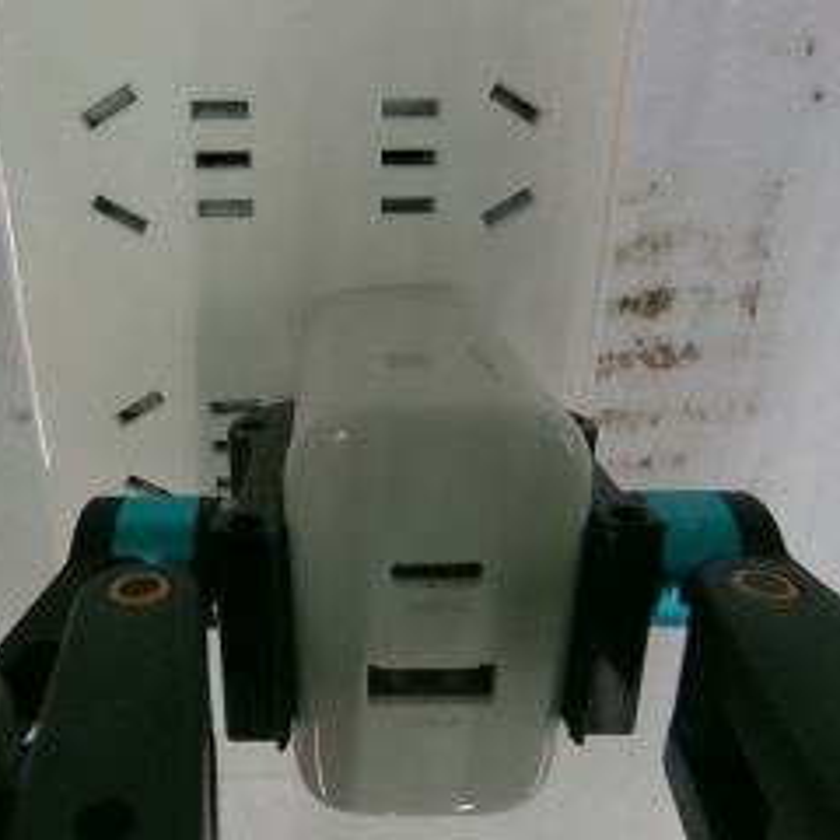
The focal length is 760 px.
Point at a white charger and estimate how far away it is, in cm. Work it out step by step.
Location: (442, 463)
Edges: (292, 551), (579, 551)
Span in the image = 579 - 292 = 287 px
Actual span: about 2.9 cm
Distance from the camera = focal length * actual span / span in the image = 760 * 2.9 / 287 = 7.7 cm
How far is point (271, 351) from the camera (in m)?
0.113
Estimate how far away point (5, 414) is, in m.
0.143
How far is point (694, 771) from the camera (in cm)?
7.0
